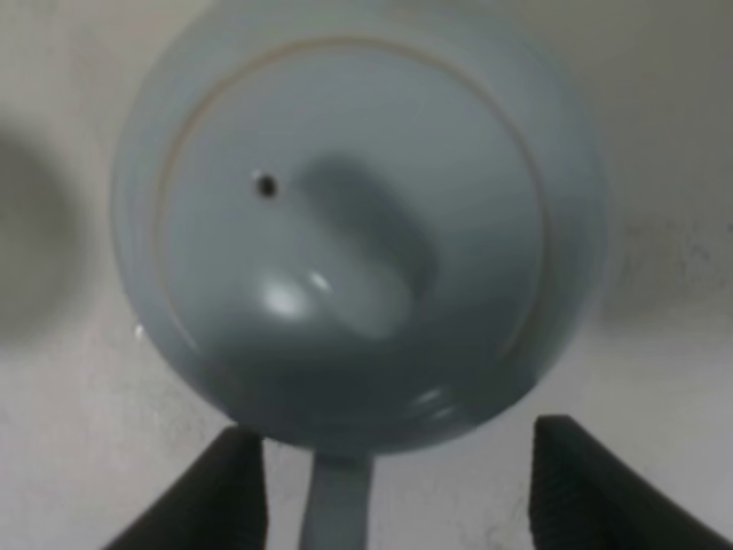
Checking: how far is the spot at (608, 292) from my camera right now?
About 15.5 cm
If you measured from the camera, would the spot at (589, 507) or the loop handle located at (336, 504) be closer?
The spot at (589, 507)
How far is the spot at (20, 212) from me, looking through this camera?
About 16.0 cm
